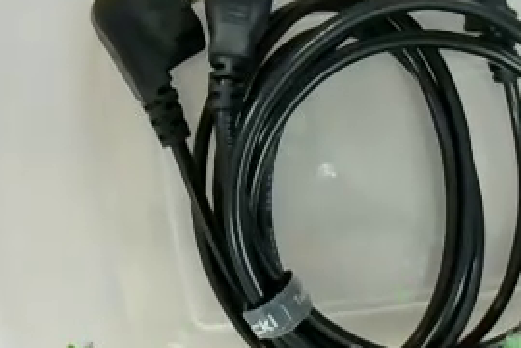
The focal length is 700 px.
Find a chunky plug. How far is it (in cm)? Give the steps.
Location: (143, 20)
Edges: (124, 76), (202, 30)
Size in pixels = √((202 − 124)² + (76 − 30)²) = 91 px
True size ≈ 3.1 cm
Depth = focal length × true size ÷ size in pixels = 700 × 3.1 ÷ 91 = 23.8 cm
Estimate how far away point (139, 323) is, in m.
0.270
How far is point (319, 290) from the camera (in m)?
0.276
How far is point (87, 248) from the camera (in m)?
0.252
